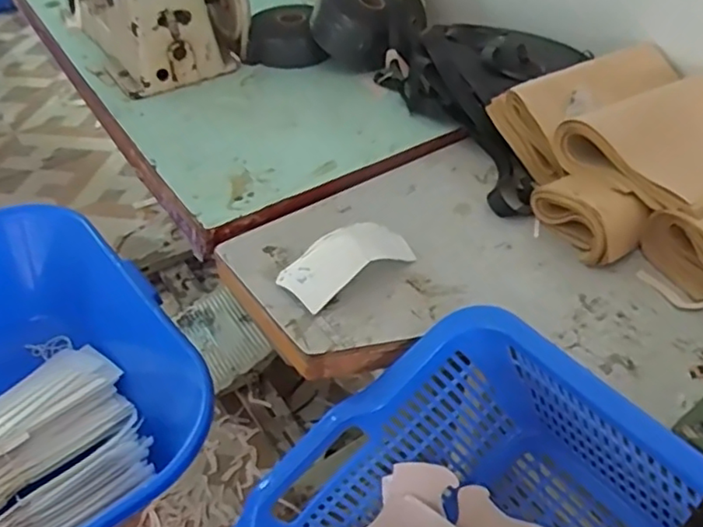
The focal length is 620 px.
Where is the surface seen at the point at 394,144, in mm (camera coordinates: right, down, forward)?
(50, -139, 725)

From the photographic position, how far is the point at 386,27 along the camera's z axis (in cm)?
81.8

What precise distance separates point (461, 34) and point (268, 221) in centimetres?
37.1

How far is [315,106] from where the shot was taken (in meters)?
0.811

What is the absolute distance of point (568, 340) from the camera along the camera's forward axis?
0.530 meters

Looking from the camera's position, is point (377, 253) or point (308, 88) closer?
point (377, 253)

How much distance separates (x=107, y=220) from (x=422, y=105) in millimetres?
1290

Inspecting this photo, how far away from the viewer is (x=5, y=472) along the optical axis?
69.2 cm

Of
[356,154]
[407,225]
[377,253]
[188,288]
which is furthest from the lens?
[188,288]

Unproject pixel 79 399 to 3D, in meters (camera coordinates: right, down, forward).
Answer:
(-0.333, 0.166, 0.760)

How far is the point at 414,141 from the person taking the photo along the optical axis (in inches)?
28.93

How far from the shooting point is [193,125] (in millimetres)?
755

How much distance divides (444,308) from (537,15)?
560 millimetres

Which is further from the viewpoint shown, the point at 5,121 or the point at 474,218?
the point at 5,121

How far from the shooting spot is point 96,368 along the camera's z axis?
2.587ft

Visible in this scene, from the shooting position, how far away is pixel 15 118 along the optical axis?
2.240 metres

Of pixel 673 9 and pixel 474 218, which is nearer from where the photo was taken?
pixel 474 218

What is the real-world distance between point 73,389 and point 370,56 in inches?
22.59

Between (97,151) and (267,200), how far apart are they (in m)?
1.559

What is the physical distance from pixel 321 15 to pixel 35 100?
1823mm

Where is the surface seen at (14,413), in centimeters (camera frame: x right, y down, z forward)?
(-39.8, 17.7, 73.2)

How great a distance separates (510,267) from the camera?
1.964 ft

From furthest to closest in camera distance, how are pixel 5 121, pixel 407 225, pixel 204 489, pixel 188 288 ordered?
pixel 5 121 → pixel 188 288 → pixel 204 489 → pixel 407 225
